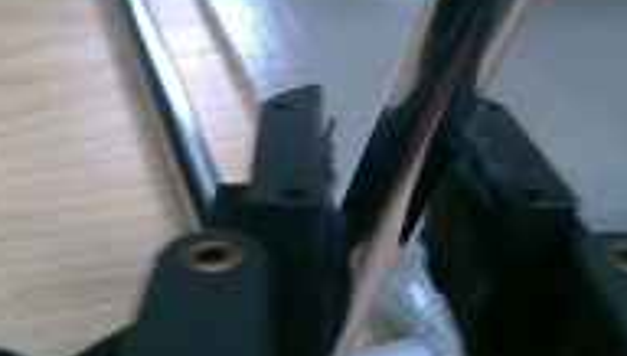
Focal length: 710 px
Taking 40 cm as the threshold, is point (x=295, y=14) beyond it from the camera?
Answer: No.
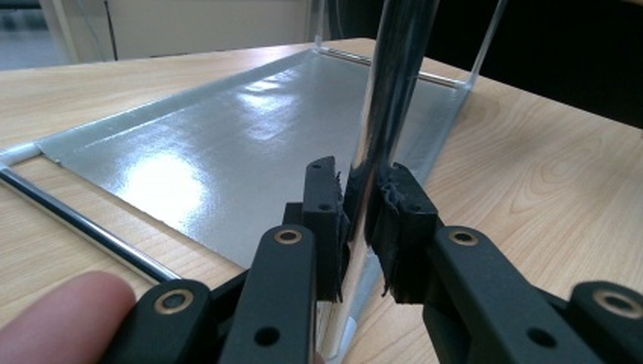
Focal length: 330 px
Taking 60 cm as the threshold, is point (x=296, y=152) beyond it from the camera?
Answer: No.
